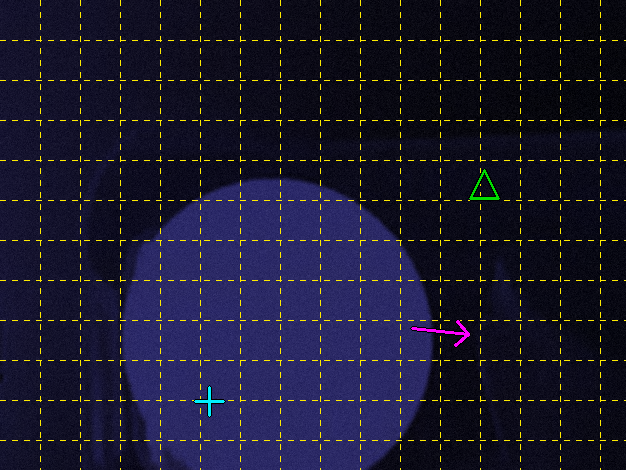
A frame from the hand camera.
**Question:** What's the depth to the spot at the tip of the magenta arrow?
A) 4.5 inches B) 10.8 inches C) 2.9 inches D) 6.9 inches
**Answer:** B)

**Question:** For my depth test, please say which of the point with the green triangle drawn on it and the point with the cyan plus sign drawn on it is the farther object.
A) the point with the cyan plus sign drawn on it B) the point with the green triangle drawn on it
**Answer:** B)

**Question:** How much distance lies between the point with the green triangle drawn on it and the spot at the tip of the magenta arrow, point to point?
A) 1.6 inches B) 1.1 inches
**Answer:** A)

